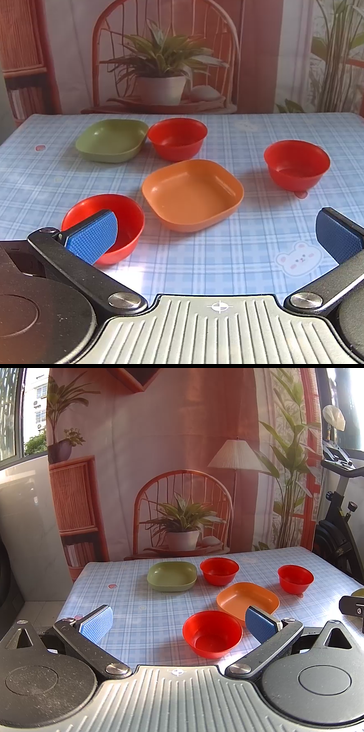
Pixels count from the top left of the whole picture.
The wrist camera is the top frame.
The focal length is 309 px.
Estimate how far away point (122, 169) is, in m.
0.570
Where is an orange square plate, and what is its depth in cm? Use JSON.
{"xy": [192, 194], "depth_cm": 50.4}
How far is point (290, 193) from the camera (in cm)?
51.6
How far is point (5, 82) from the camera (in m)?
0.798
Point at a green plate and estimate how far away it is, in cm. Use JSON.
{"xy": [110, 139], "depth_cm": 65.3}
